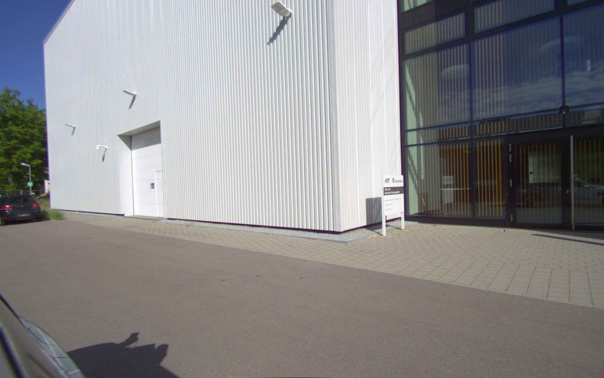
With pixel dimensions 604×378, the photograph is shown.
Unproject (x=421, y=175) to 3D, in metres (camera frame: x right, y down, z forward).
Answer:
(4.04, -0.40, 10.25)

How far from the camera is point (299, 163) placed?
861 centimetres

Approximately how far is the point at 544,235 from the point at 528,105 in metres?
3.39

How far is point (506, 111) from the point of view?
28.4ft

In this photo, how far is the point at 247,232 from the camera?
9301 millimetres

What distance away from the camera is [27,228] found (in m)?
14.2

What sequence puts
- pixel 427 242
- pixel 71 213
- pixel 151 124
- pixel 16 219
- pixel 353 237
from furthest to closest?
pixel 71 213 → pixel 16 219 → pixel 151 124 → pixel 353 237 → pixel 427 242

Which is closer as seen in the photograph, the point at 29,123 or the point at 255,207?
the point at 255,207

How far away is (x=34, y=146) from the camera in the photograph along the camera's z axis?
124 feet

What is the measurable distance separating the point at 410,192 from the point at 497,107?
11.2 feet

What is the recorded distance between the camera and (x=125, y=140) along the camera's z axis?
1749 cm

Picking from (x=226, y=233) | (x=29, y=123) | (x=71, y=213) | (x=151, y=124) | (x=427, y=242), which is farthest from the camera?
(x=29, y=123)

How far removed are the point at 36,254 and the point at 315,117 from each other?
7850 millimetres

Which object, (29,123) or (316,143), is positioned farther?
(29,123)

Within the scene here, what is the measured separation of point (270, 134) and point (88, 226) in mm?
9835

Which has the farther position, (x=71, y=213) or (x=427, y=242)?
(x=71, y=213)

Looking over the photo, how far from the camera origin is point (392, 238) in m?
7.55

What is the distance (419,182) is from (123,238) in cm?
953

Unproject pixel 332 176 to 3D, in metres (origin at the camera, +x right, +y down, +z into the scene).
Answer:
(0.89, -0.28, 7.91)

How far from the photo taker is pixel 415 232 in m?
8.34

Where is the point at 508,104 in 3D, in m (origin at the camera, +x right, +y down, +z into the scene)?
(5.80, -2.22, 8.61)

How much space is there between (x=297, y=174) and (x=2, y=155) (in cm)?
4617

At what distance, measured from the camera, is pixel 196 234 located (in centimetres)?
958
